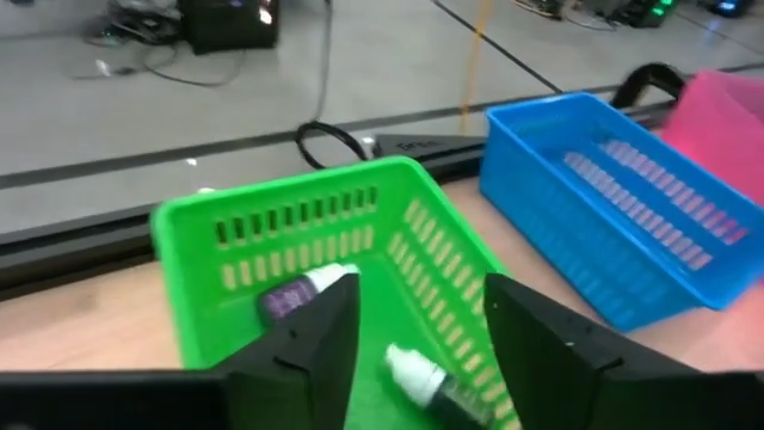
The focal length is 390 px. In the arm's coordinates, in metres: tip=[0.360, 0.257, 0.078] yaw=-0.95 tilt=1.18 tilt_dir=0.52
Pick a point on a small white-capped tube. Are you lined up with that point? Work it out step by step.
Small white-capped tube: at (420, 373)
Going straight down, the gripper lands at: (367, 395)
Error right in the picture: about 0.019 m
Error up in the picture: about 0.004 m
Picture right, in the arm's axes = (cos(yaw), sin(yaw)) = (cos(-0.95), sin(-0.95)) = (0.582, -0.813)
Picture up, in the arm's axes = (-sin(yaw), cos(yaw)) = (0.813, 0.582)
Move = error right * picture right + error up * picture up = 0.019 * (0.582, -0.813) + 0.004 * (0.813, 0.582) = (0.014, -0.013) m
Target = tip + move = (0.360, 0.257) + (0.014, -0.013) = (0.374, 0.244) m
Length of the move = sqrt(0.014^2 + (-0.013)^2) = 0.019 m
Lined up (within 0.02 m)? 0.019 < 0.02, so yes
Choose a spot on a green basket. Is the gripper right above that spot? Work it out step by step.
Green basket: at (312, 250)
Going straight down, the gripper lands at: (367, 395)
Error right in the picture: about -0.033 m
Error up in the picture: about 0.057 m
Picture right, in the arm's axes = (cos(yaw), sin(yaw)) = (cos(-0.95), sin(-0.95)) = (0.582, -0.813)
Picture up, in the arm's axes = (-sin(yaw), cos(yaw)) = (0.813, 0.582)
Move = error right * picture right + error up * picture up = -0.033 * (0.582, -0.813) + 0.057 * (0.813, 0.582) = (0.027, 0.060) m
Target = tip + move = (0.360, 0.257) + (0.027, 0.060) = (0.387, 0.317) m
Length of the move = sqrt(0.027^2 + 0.060^2) = 0.066 m
Lined up (within 0.02 m)? 0.066 >= 0.02, so no
